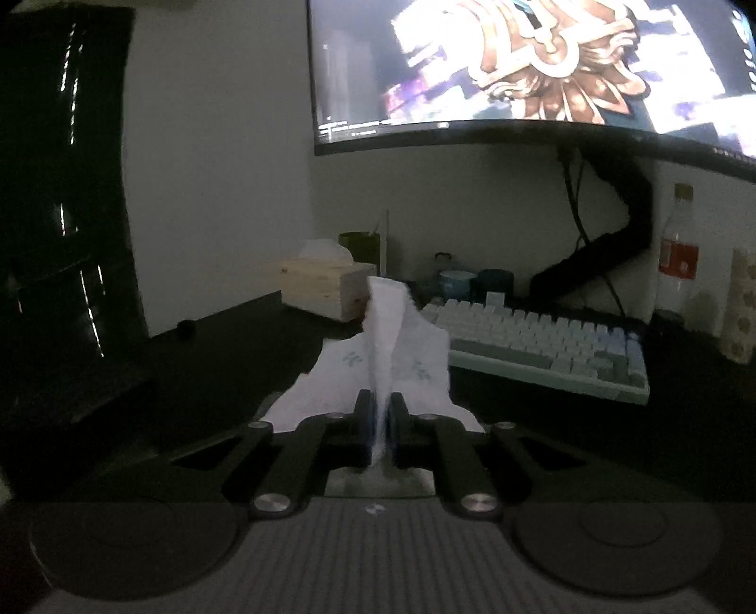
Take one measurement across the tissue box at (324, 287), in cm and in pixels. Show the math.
Real size ≈ 8.5 cm
Endpoints: (321, 315), (329, 259)
Size in the image = √((329 − 321)² + (315 − 259)²) = 57 px
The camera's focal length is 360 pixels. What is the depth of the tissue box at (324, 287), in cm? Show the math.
Depth = focal length × real size / size in the image = 360 × 8.5 / 57 = 53.7 cm
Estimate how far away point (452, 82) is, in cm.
32.8
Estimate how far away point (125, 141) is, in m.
0.893
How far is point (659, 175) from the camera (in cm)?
40.0
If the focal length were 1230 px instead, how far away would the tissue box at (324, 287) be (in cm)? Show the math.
Depth = focal length × real size / size in the image = 1230 × 8.5 / 57 = 183.4 cm
